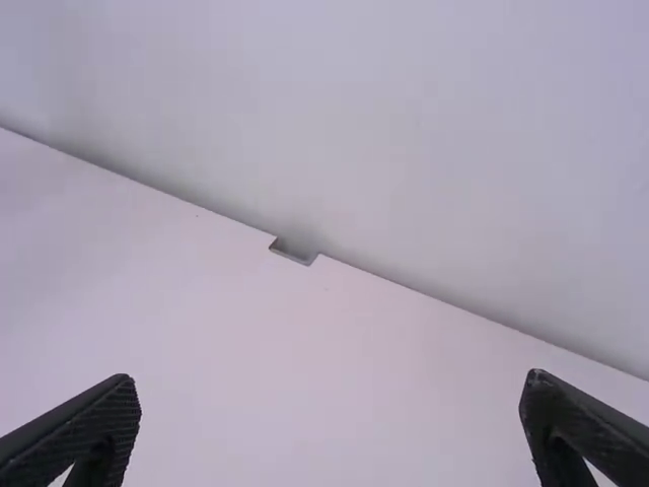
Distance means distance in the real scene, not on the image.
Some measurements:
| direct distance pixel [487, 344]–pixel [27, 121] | 83 centimetres |
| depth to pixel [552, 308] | 47 centimetres |
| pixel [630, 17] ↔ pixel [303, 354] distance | 41 centimetres |
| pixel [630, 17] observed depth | 31 centimetres |
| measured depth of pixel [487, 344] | 46 centimetres |
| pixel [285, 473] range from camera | 33 centimetres |
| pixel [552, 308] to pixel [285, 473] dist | 35 centimetres |
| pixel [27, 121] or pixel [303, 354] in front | pixel [303, 354] |
